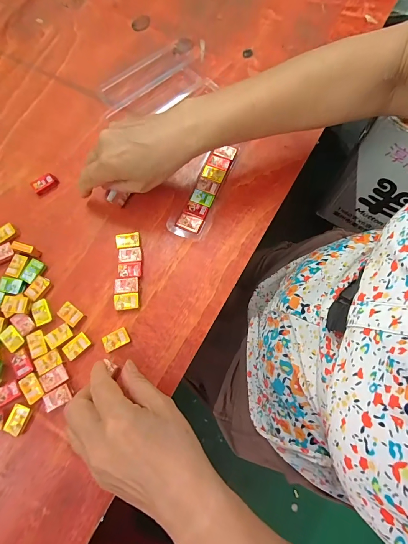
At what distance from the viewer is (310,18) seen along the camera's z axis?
1.369ft

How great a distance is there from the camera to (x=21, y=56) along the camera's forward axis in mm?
411

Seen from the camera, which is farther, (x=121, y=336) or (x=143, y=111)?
(x=143, y=111)

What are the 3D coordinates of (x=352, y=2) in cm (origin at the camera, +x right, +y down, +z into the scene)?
(21.5, -39.0, 42.2)

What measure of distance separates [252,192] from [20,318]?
288mm

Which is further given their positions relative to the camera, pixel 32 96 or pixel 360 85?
pixel 32 96

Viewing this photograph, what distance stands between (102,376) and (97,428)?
0.042 metres

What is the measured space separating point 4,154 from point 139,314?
0.890 ft

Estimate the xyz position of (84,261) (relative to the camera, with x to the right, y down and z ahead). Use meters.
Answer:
(-0.134, -0.011, 0.327)

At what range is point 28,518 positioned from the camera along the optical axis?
261 millimetres

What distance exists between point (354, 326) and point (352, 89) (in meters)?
0.210

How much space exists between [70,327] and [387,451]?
0.280 m

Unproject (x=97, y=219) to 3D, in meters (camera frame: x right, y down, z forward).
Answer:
(-0.124, -0.062, 0.341)

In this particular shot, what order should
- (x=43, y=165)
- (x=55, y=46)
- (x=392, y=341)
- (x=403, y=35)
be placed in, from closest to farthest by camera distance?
(x=392, y=341), (x=403, y=35), (x=43, y=165), (x=55, y=46)

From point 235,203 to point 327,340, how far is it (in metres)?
0.179

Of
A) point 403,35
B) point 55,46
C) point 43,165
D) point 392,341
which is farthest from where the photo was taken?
point 55,46

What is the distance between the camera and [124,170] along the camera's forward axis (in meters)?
0.276

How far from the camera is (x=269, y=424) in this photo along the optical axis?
1.088 feet

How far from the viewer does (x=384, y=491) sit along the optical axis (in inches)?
6.57

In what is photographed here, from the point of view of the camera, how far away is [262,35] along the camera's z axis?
1.352 feet

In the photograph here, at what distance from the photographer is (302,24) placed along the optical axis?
1.356 ft

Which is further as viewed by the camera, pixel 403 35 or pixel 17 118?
pixel 17 118

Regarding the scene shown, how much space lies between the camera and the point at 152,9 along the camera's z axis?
1.418 ft
